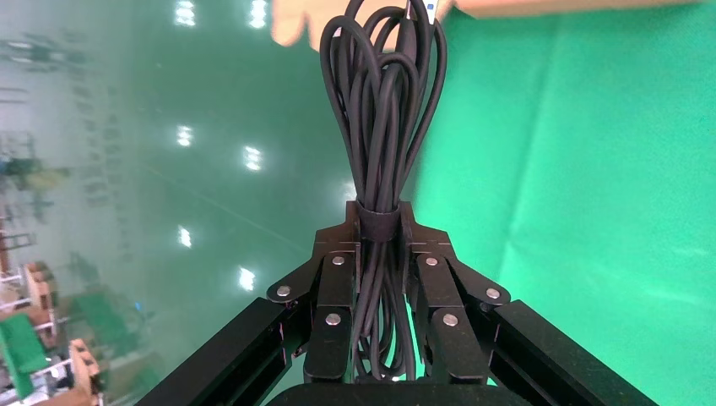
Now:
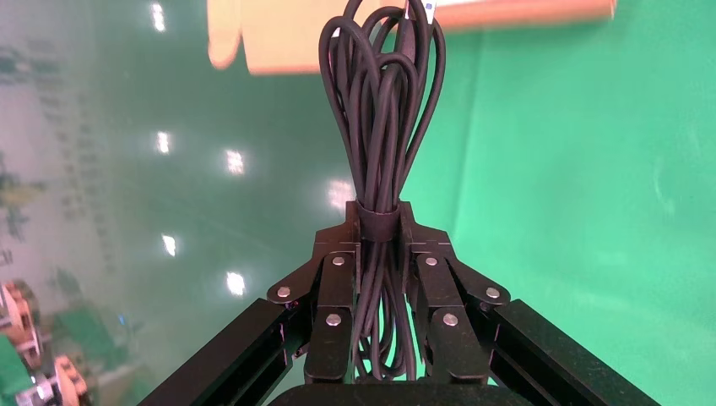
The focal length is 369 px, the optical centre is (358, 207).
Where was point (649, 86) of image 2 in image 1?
out of view
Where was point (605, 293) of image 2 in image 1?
[678, 278]
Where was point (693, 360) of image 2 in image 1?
out of view
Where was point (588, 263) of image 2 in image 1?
[660, 246]
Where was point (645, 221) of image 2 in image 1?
out of view
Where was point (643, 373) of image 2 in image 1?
out of view
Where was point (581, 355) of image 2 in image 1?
on the gripper
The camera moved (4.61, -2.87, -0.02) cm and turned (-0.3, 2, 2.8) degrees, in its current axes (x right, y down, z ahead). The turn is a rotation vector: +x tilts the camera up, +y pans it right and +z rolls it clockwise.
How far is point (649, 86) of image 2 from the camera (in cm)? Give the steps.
In image 1: out of view, so can't triangulate
Depth ~ 26.5 cm
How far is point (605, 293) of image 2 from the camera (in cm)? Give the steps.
In image 1: (678, 278)
Lens distortion: small
With the camera's turn undone = (678, 278) rotated by (0.3, -2, -2.8) degrees = (659, 259)
Disparity in x = 659 - 605 = 54 px
Pixels from centre = 659 - 358 = 301 px
Depth = (focal length * move right - pixels from centre * move ahead) / disparity = (369 * 4.61 - 301 * (-0.02)) / 54 = (1701.09 - (-6.02)) / 54 = 1707.11 / 54 = 31.6 cm
